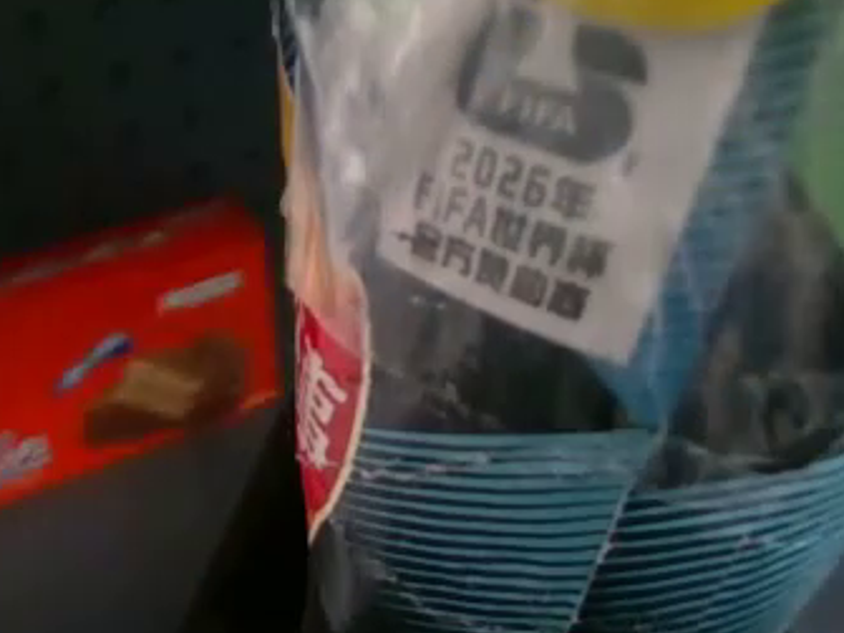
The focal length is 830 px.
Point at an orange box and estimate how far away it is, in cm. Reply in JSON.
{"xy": [1, 379], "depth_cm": 32.9}
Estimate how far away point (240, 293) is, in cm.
35.8
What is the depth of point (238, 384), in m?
0.40
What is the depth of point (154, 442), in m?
0.40
